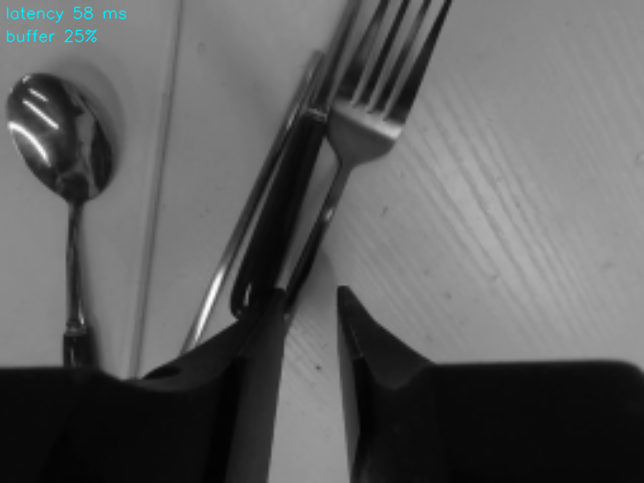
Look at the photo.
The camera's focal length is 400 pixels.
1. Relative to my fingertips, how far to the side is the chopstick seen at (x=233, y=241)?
Approximately 31 millimetres to the left.
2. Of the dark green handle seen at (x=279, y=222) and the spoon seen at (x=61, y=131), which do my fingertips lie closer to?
It's the dark green handle that's closer.
